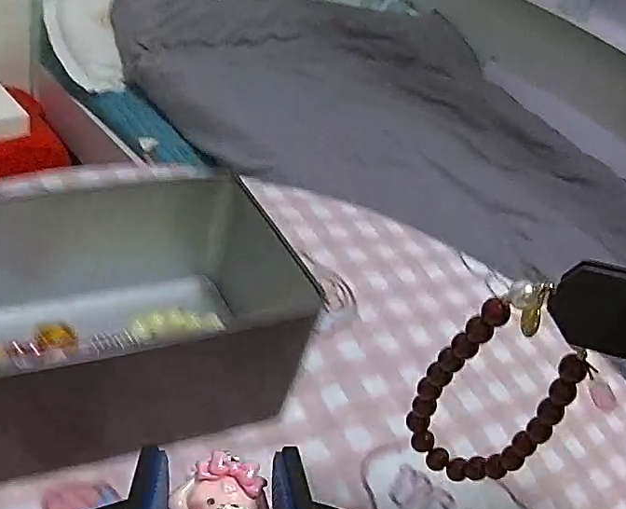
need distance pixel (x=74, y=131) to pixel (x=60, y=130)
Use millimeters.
It's about 95 mm.
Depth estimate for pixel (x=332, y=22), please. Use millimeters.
Somewhere near 1366 mm.
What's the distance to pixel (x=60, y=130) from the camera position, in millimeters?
About 1217 mm.
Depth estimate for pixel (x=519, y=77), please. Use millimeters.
Depth: 1631 mm.
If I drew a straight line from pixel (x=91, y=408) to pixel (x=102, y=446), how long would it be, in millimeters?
Straight line: 26 mm.
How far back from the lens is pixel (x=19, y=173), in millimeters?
About 1037 mm.
